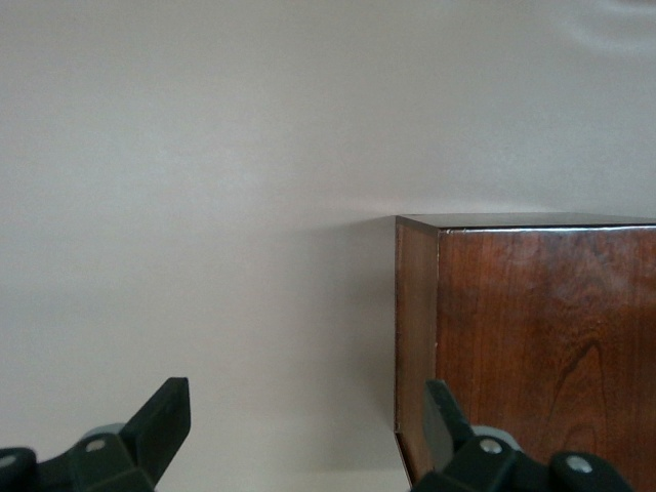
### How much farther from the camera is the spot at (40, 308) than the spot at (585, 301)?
Roughly 8.0 inches farther from the camera.

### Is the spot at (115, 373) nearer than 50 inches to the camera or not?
yes

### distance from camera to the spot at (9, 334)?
Close to 23.2 inches.

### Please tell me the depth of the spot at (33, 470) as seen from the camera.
Roughly 3.8 inches from the viewpoint.

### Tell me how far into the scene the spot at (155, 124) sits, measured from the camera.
Roughly 21.9 inches from the viewpoint.

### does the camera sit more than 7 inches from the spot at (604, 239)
yes

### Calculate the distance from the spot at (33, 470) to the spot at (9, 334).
My estimate is 25.3 inches.

